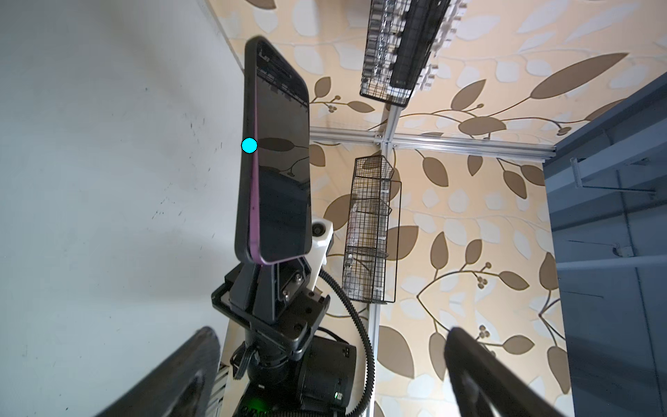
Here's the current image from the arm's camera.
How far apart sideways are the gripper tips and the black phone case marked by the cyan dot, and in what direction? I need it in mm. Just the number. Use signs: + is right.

-52

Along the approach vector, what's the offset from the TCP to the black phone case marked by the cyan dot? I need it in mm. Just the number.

90

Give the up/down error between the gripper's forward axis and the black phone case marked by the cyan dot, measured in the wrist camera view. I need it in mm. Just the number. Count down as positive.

-55

